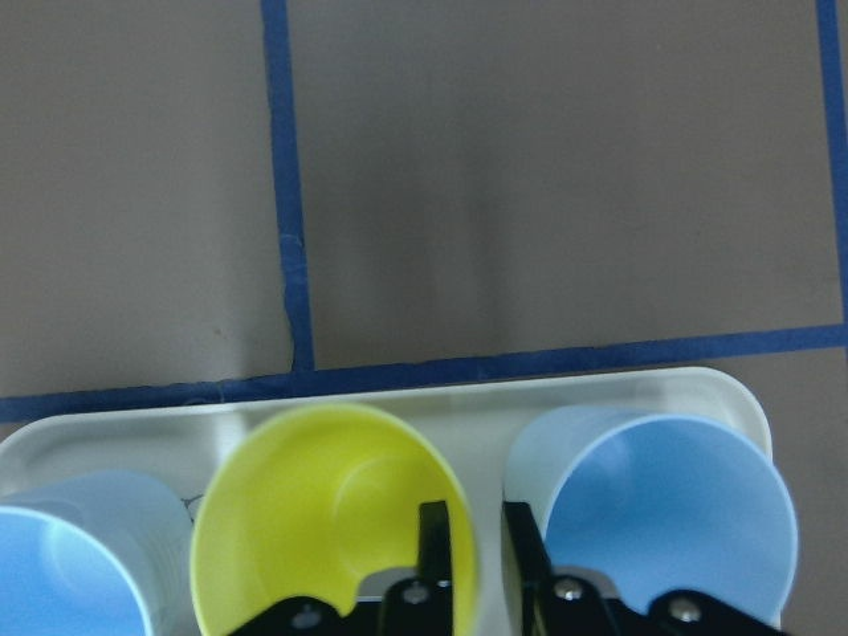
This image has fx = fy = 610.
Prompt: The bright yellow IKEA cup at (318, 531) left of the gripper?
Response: yes

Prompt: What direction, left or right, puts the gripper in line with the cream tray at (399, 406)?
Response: left

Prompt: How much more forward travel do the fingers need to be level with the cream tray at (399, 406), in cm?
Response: 8.3cm

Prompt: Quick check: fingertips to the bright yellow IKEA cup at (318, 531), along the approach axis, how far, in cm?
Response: 4.5cm

